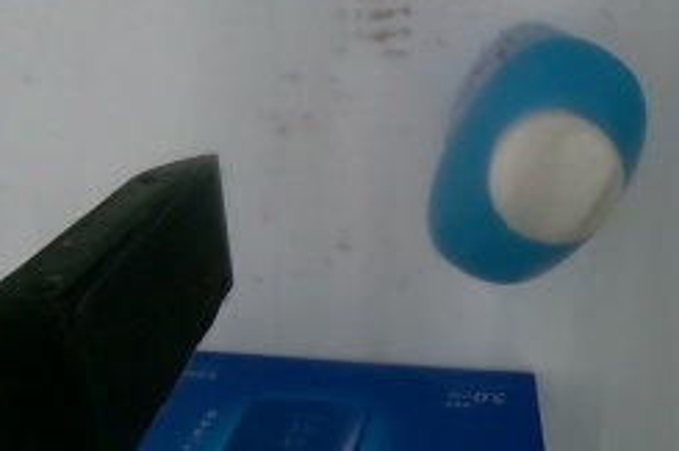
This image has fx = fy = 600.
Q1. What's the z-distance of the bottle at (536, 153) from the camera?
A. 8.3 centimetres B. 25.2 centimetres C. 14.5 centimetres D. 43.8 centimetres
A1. C

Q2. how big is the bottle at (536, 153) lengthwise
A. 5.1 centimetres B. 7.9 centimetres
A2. B

